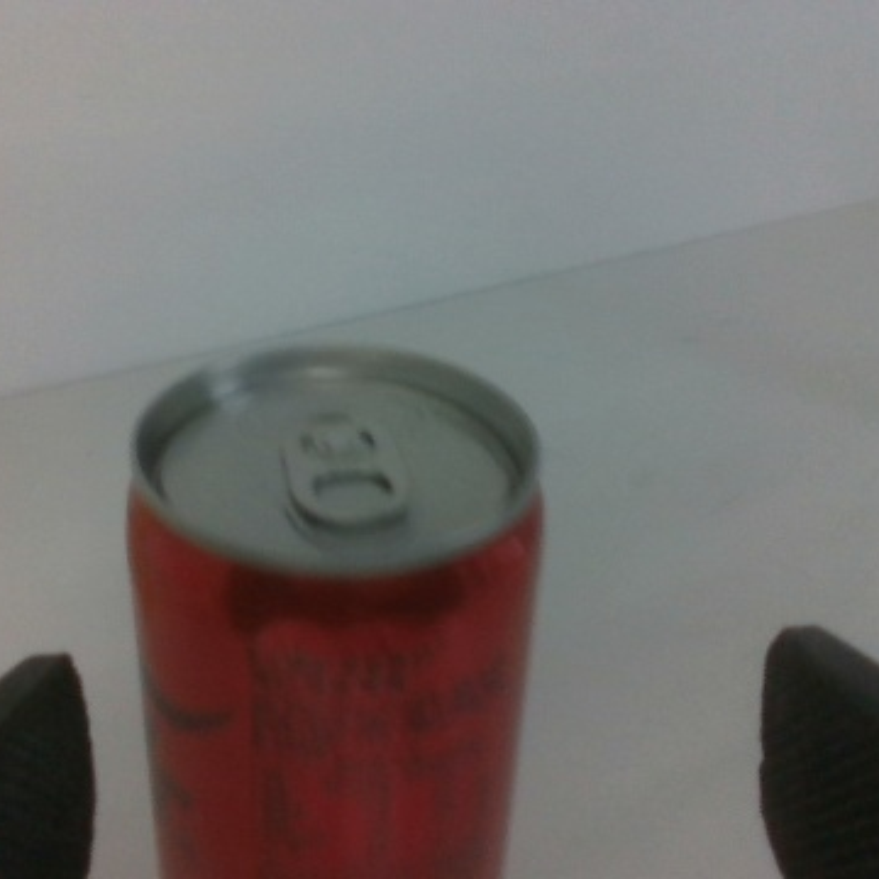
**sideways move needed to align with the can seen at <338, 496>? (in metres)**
Left 0.013 metres

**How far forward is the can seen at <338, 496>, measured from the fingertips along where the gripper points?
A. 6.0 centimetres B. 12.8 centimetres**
A.

